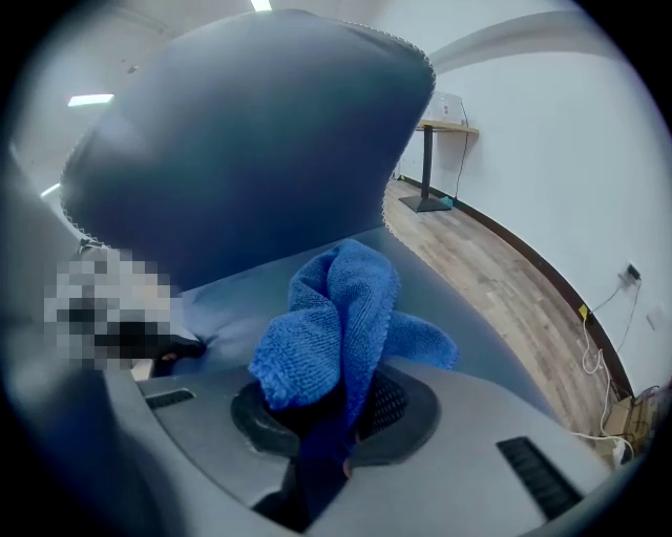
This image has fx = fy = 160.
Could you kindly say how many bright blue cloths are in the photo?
There is one bright blue cloth in the photo.

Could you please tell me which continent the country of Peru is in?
Peru is in South America.

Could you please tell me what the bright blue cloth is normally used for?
A cloth like this is normally used for wiping and cleaning surfaces.

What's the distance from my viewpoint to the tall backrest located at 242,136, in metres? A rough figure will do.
about 0.11 m

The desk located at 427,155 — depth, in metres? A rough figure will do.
about 1.10 m

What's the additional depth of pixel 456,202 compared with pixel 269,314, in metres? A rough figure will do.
about 1.14 m

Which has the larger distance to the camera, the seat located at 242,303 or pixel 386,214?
pixel 386,214

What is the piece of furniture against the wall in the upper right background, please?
A table with a wooden top

